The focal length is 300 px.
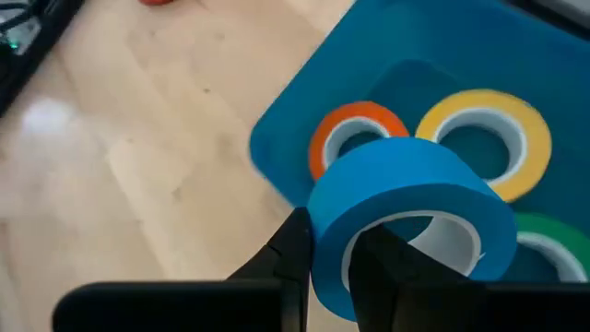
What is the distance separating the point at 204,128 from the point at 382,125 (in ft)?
0.527

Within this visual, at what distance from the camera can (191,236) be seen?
25.1 centimetres

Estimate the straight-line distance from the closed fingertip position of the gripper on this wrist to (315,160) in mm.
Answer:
80

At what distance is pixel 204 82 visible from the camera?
0.900ft

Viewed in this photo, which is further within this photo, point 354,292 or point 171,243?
point 171,243

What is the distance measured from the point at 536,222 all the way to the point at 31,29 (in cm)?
55.4

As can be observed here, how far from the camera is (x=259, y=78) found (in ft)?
0.818

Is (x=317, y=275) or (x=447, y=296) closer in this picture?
(x=447, y=296)

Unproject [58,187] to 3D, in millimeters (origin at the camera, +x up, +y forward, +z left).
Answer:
(-22, 340, 274)

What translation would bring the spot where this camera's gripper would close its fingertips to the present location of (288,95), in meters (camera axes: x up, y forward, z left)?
(0.059, 0.055, 0.015)

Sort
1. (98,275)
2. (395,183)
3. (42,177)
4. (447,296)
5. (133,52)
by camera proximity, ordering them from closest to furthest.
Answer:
(447,296) → (395,183) → (98,275) → (133,52) → (42,177)

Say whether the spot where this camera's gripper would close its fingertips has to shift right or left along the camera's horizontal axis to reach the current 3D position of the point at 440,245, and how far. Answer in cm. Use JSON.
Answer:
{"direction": "right", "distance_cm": 3.7}

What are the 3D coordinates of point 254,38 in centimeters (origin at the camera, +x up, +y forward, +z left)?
(11.3, 25.8, 3.6)

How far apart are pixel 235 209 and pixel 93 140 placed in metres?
0.208

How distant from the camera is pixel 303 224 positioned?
88mm

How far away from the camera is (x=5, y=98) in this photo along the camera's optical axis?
407 millimetres

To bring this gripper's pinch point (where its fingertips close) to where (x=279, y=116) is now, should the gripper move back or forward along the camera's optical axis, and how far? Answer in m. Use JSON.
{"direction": "forward", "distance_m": 0.059}

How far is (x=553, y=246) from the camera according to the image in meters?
0.134

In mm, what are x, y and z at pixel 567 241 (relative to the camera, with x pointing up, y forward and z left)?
(-33, 134, -123)

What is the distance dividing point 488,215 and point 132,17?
398mm

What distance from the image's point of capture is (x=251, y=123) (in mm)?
245

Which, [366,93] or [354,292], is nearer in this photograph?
[354,292]

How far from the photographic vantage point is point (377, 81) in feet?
0.665

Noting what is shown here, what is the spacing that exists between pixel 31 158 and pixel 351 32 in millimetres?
424

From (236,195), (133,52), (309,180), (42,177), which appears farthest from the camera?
(42,177)

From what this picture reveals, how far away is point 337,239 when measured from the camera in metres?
0.079

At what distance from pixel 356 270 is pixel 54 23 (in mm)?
496
